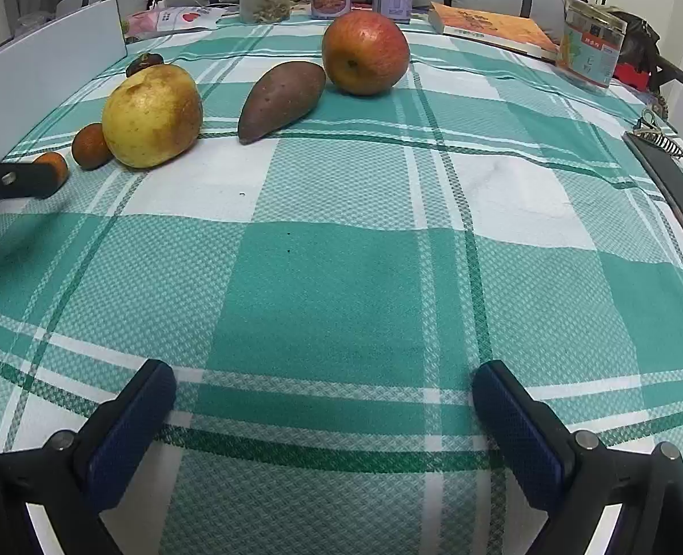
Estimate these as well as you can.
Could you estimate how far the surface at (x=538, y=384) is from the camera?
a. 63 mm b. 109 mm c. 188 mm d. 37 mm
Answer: b
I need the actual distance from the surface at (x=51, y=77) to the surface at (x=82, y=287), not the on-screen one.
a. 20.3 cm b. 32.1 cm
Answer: b
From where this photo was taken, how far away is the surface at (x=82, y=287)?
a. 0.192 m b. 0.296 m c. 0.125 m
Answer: c
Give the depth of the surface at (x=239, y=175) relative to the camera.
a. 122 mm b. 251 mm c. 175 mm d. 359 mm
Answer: c
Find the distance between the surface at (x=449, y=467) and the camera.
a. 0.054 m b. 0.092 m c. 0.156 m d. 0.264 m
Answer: b
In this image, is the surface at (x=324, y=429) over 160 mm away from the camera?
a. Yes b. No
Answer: b
